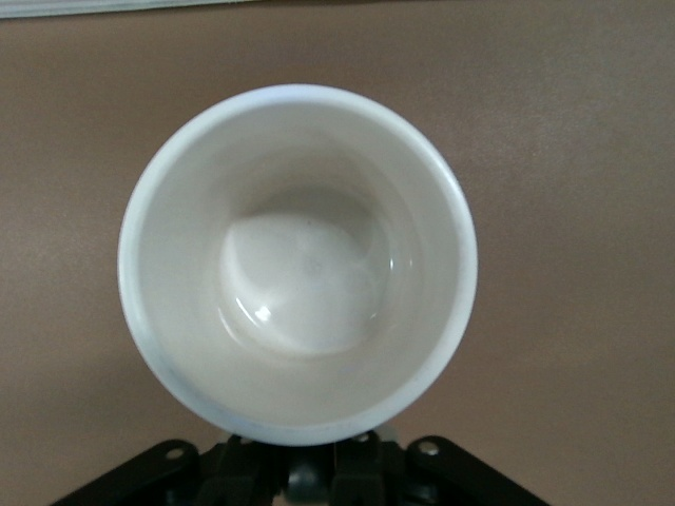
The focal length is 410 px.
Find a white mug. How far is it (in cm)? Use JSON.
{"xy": [299, 264], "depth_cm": 17.5}
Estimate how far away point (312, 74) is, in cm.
19.3
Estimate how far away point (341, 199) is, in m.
0.174
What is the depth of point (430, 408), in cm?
19.4
